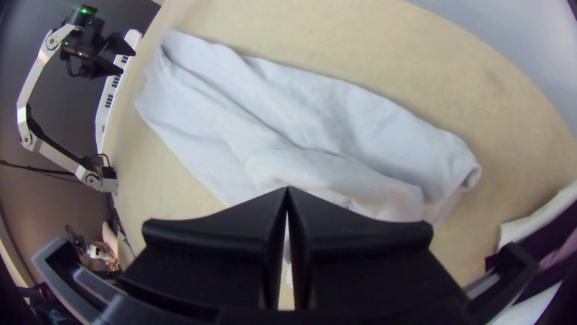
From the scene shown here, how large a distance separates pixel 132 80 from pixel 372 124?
69.4cm

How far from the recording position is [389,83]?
0.186 m

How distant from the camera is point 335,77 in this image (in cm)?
21.4

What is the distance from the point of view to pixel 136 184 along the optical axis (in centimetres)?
39.7

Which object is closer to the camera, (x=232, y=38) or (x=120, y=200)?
(x=232, y=38)

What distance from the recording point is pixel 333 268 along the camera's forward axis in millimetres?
38

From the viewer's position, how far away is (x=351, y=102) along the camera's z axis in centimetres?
18.3

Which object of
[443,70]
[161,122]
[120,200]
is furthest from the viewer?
[120,200]

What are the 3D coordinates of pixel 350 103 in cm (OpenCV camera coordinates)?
(5.6, -3.2, 18.3)

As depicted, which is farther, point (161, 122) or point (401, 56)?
point (161, 122)

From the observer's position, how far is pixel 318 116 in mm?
190

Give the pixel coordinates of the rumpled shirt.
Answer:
(336, 175)

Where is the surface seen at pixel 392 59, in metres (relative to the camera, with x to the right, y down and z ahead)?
(0.109, -0.082, 0.186)

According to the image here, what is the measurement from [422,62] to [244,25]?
262 mm

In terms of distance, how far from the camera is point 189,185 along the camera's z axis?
29.7 cm

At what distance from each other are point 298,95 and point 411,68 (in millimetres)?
123

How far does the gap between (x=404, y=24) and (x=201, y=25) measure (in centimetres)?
36.9

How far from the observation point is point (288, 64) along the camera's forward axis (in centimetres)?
24.3
